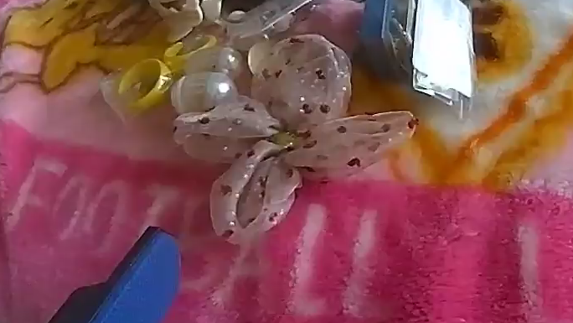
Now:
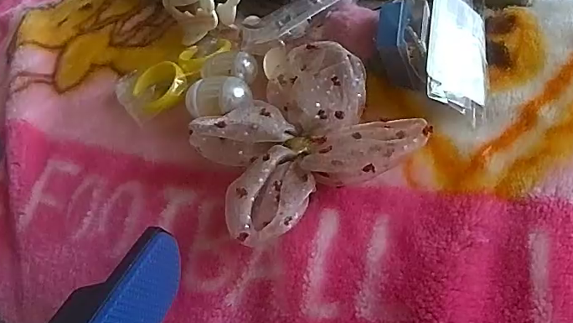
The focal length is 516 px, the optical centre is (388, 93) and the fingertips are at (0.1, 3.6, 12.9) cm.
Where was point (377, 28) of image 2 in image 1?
[361, 20]
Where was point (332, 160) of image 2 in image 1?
[316, 155]
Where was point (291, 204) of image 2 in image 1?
[276, 200]
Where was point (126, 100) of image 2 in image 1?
[111, 98]
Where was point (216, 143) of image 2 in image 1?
[200, 139]
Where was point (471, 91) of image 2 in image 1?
[458, 83]
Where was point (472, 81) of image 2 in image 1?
[458, 73]
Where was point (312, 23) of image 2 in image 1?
[297, 17]
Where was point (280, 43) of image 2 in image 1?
[264, 37]
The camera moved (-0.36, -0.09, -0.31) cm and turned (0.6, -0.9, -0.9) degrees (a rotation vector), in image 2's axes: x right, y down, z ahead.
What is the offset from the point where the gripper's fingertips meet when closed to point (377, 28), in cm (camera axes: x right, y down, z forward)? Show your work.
In image 1: (361, 20)
Lens distortion: small
Corrected for the turn = (361, 20) rotated by (-0.6, 0.9, 0.9) degrees = (370, 25)
Shift in x = 370 - 377 = -7 px, too small to triangulate
Estimated depth ≈ 27.6 cm
Right of the camera = (x - centre x) · depth / focal length = (377 - 388) · 27.6 / 516 = -0.6 cm
Down from the camera = (y - centre y) · depth / focal length = (28 - 93) · 27.6 / 516 = -3.5 cm
From the fingertips = (right, down, depth) - fingertips = (-0.6, -3.5, 27.6) - (0.1, 3.6, 12.9) = (-0.7, -7.1, 14.7) cm
Is that point where the fingertips would close? no
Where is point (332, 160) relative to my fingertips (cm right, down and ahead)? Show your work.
In image 1: (316, 155)
Lens distortion: small
Corrected for the turn = (316, 155) rotated by (-0.6, 0.9, 0.9) degrees = (323, 159)
Shift in x = 323 - 332 = -9 px, too small to triangulate
Estimated depth ≈ 22.1 cm
Right of the camera = (x - centre x) · depth / focal length = (332 - 388) · 22.1 / 516 = -2.4 cm
Down from the camera = (y - centre y) · depth / focal length = (160 - 93) · 22.1 / 516 = 2.9 cm
From the fingertips = (right, down, depth) - fingertips = (-2.4, 2.9, 22.1) - (0.1, 3.6, 12.9) = (-2.5, -0.7, 9.2) cm
Is that point where the fingertips would close? no
